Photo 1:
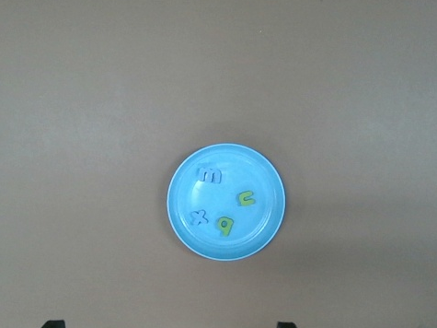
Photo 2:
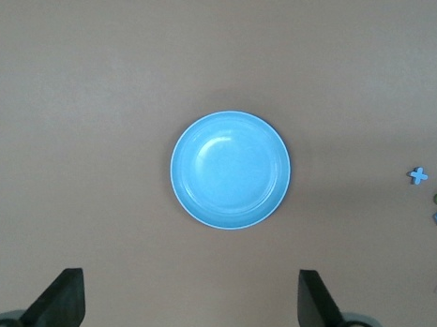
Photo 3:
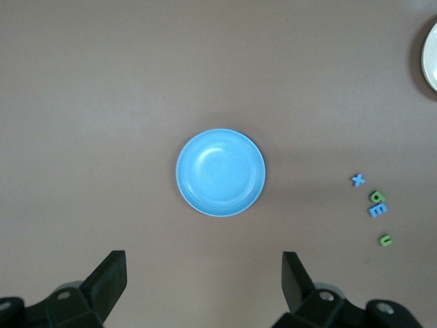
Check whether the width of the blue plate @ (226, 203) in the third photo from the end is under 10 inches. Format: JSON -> {"value": true}
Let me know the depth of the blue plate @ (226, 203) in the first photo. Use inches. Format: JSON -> {"value_in": 24.6}
